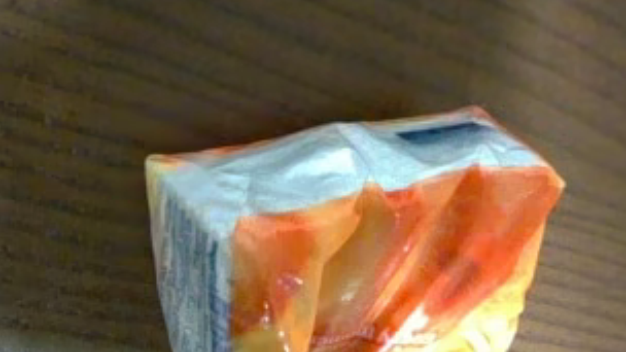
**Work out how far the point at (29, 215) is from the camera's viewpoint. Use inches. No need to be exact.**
3

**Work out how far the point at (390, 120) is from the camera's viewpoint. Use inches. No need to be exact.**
4

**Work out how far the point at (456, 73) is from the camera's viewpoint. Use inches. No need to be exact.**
4

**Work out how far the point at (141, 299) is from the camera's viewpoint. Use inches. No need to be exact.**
4

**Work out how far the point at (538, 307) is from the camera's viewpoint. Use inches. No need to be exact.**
5

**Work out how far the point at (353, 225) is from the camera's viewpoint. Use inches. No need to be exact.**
3

